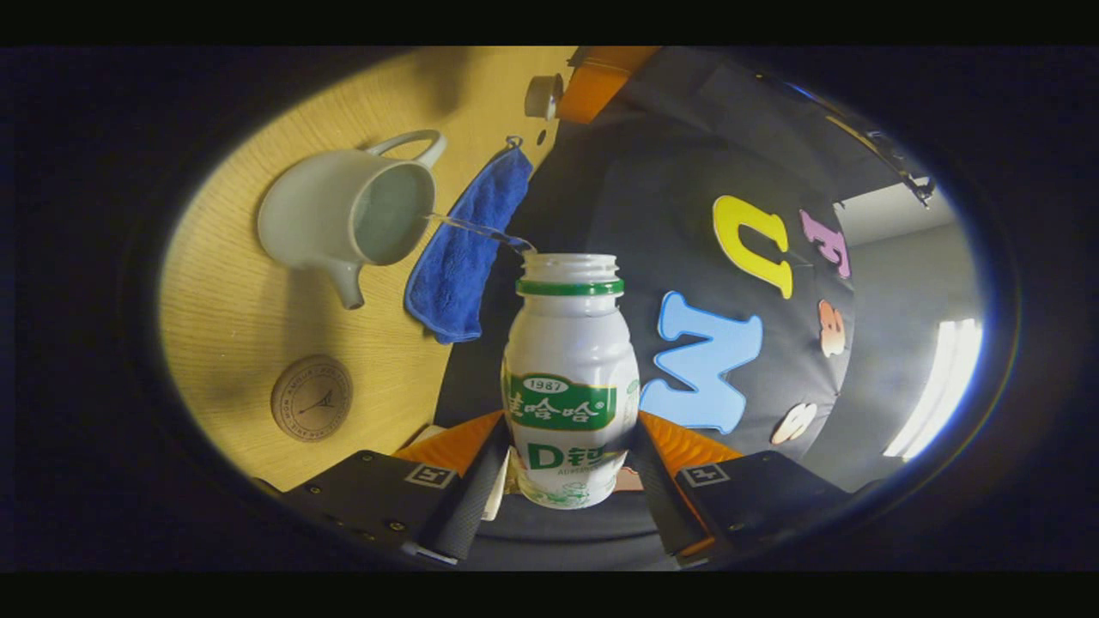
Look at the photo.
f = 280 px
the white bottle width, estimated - 0.056 m
